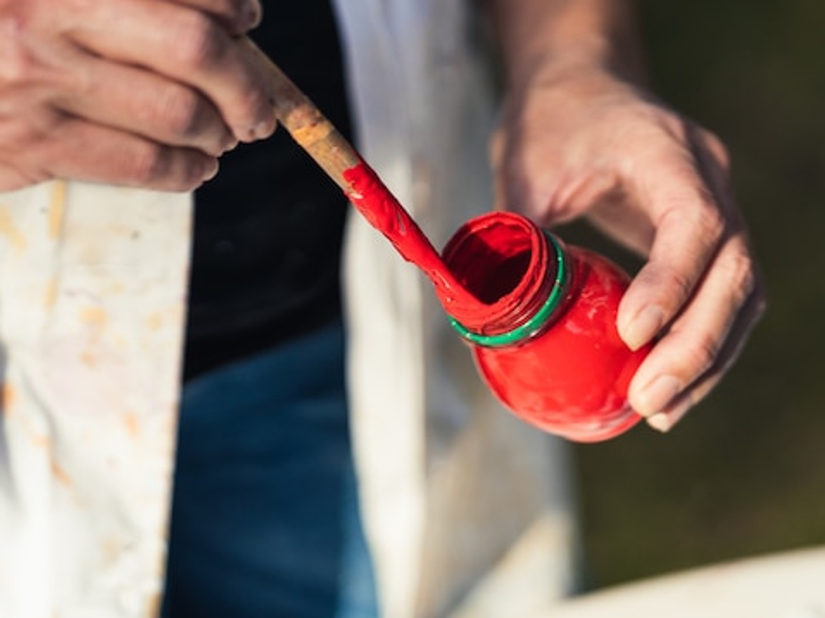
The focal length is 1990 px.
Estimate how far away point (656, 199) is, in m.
0.778
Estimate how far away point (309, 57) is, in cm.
83.7
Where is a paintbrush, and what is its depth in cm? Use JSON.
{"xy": [358, 180], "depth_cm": 67.0}
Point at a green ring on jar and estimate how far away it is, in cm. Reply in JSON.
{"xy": [534, 320], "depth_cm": 68.8}
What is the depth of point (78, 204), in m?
0.749
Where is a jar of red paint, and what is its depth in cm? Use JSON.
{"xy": [544, 327], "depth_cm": 69.7}
